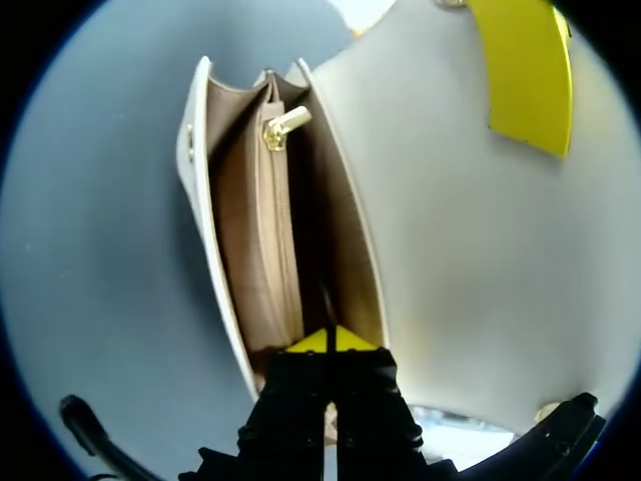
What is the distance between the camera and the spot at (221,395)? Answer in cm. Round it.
15
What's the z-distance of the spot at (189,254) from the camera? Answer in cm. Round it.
15
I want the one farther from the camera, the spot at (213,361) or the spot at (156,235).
spot at (213,361)
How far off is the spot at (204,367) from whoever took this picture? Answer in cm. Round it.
14
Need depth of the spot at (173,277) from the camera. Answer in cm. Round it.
13
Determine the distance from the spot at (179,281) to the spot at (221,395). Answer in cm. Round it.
11
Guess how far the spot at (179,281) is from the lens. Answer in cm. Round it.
14
